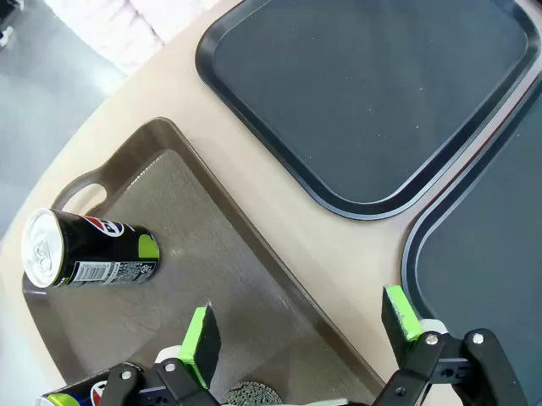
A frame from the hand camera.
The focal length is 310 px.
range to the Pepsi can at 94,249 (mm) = 180
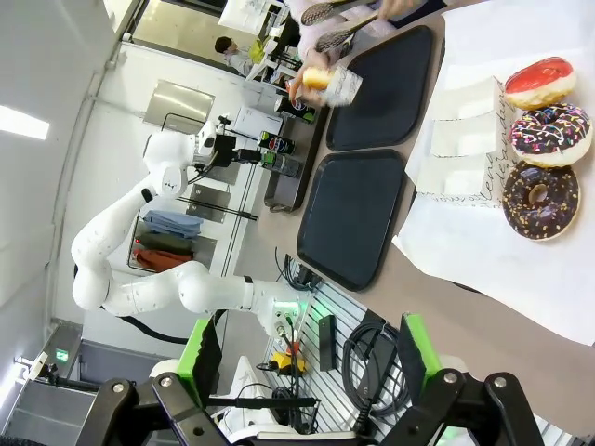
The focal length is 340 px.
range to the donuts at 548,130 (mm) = 245
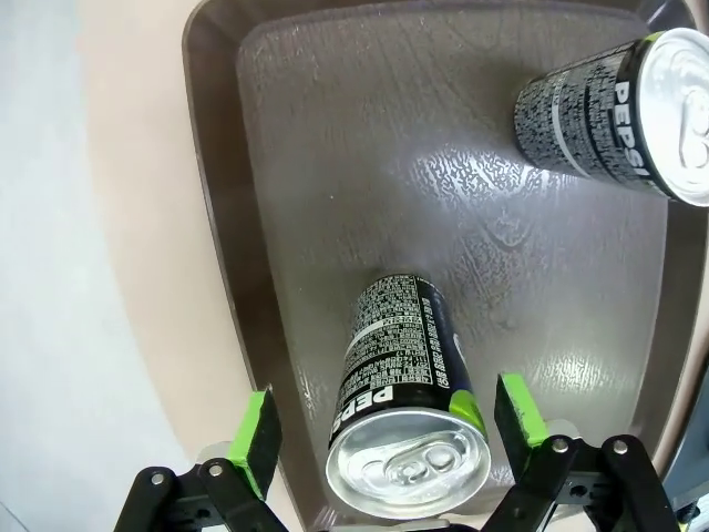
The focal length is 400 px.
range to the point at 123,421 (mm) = 274
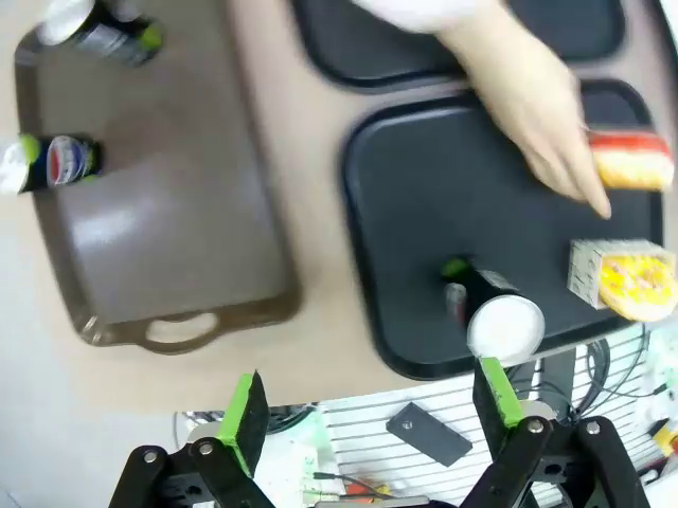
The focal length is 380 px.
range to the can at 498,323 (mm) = 239
